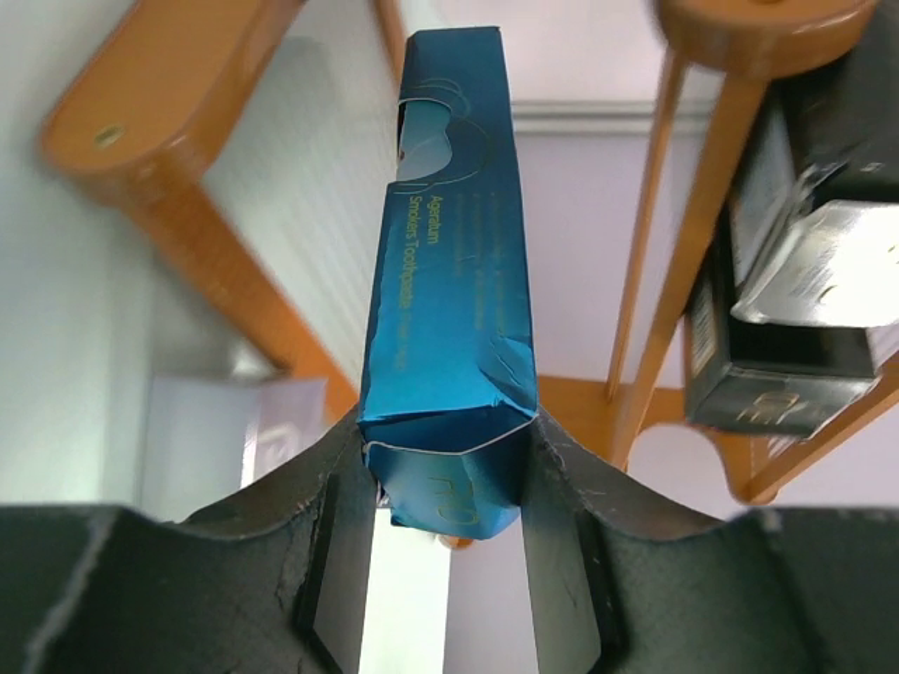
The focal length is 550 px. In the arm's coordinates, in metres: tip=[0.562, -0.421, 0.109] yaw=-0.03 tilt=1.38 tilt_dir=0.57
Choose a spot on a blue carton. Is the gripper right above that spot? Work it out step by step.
Blue carton: pixel (447, 407)
Where the gripper would land: (279, 391)
Gap right in the image ≈ -0.032 m (measured in the arm's xy plane; from this camera angle, the point appears right of the landing spot)
Gap up in the image ≈ 0.014 m (measured in the arm's xy plane; from this camera angle, the point appears below the landing spot)
Image right, in the arm's axes = (cos(yaw), sin(yaw)) = (cos(-0.03), sin(-0.03)) = (1.000, -0.030)
Image up, in the arm's axes = (-sin(yaw), cos(yaw)) = (0.030, 1.000)
Move = gap right × image right + gap up × image up = -0.032 × (1.000, -0.030) + 0.014 × (0.030, 1.000) = (-0.032, 0.015) m
Goal = tip + move = (0.562, -0.421) + (-0.032, 0.015) = (0.530, -0.406) m
Length of the move = √((-0.032)² + 0.015²) = 0.035 m
Lined up (within 0.02 m)? 0.035 ≥ 0.02, so no
